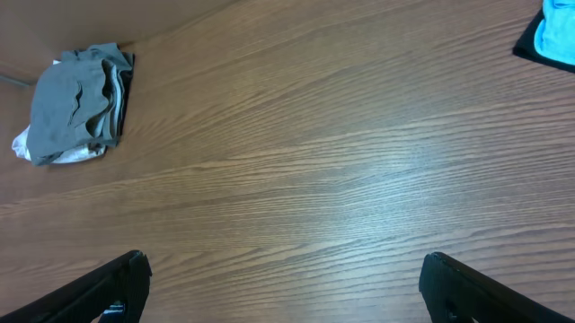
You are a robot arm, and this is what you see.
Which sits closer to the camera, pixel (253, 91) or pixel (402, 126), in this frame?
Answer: pixel (402, 126)
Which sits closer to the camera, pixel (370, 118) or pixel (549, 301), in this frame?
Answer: pixel (549, 301)
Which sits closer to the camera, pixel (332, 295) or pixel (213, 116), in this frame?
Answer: pixel (332, 295)
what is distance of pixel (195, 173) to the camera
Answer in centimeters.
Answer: 56.0
